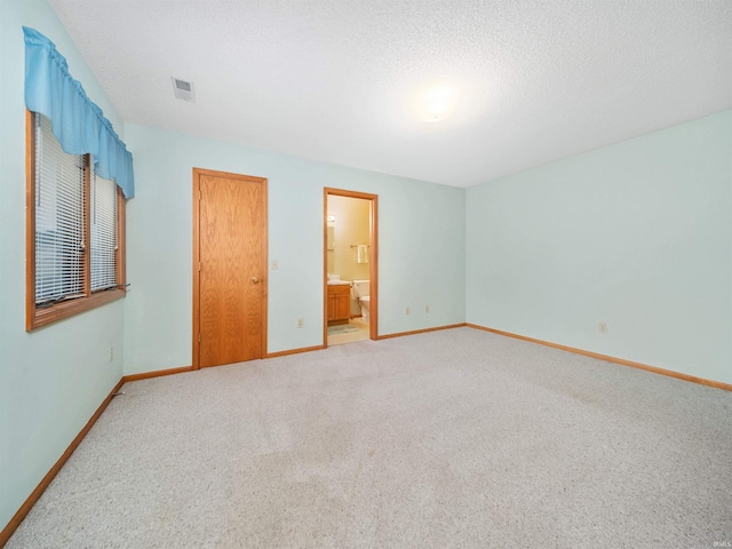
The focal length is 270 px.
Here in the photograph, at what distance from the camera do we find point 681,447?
162 cm

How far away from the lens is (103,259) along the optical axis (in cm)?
216

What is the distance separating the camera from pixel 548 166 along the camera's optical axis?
3625 mm

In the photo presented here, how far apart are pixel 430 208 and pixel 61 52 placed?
400 cm

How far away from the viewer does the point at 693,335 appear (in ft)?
8.34

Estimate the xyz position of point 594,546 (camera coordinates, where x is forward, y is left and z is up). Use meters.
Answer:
(1.05, -0.88, -1.04)

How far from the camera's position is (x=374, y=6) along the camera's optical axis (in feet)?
4.56

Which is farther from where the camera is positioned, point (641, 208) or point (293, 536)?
point (641, 208)

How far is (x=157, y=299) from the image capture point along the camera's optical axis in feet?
8.73

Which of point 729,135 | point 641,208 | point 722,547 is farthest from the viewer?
point 641,208

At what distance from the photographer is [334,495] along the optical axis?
4.22ft

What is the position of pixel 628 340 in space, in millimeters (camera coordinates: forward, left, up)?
(2941, -2823, -707)

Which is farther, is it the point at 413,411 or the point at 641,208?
the point at 641,208

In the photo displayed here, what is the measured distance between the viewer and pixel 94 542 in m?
1.07

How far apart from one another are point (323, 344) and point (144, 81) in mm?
2956

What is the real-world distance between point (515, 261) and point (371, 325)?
234 cm

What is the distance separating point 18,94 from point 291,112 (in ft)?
5.13

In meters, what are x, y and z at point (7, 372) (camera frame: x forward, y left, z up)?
(1.09, 1.43, -0.39)

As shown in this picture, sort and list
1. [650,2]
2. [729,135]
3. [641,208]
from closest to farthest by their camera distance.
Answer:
[650,2]
[729,135]
[641,208]

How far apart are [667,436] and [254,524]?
2.44 m

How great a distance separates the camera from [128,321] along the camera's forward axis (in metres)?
2.55

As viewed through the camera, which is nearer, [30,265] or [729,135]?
[30,265]

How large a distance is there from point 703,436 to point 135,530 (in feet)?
10.3
